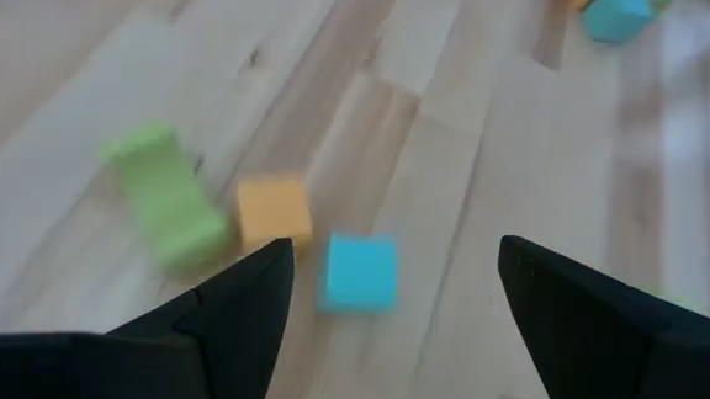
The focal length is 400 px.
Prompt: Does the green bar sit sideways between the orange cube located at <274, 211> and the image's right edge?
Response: No

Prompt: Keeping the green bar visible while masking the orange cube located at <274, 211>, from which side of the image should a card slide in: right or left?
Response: Right

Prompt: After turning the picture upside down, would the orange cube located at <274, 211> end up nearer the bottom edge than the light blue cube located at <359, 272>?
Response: Yes

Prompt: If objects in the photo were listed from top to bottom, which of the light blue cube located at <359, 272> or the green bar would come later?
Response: The light blue cube

